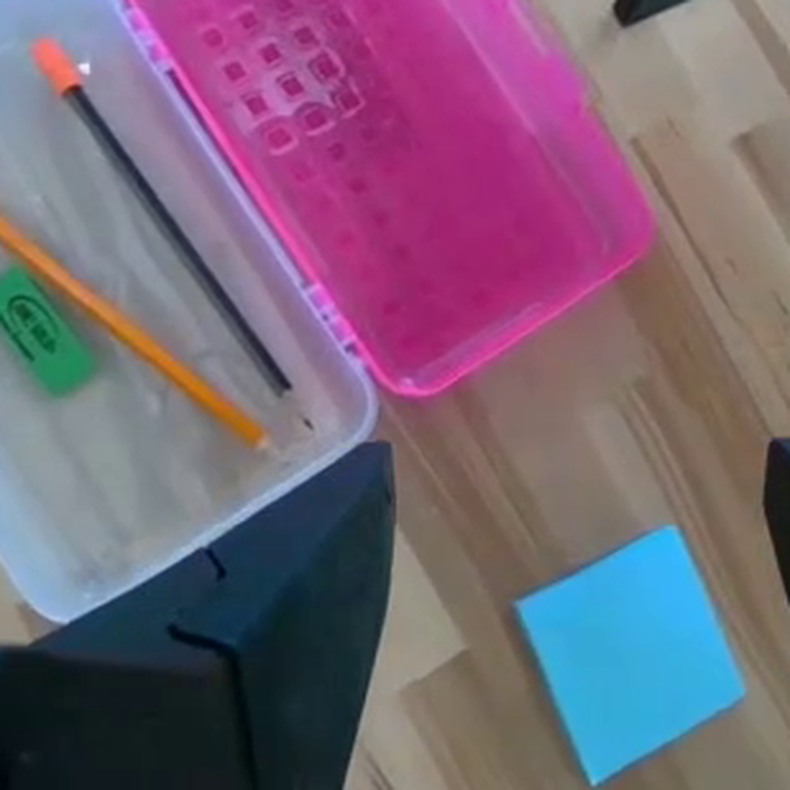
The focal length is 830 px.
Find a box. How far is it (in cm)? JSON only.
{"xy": [336, 90], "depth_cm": 35.5}
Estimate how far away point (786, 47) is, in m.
0.416
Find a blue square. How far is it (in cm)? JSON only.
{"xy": [619, 625], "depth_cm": 34.4}
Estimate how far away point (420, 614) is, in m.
0.328
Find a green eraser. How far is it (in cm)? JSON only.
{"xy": [34, 328], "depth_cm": 30.6}
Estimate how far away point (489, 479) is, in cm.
34.4
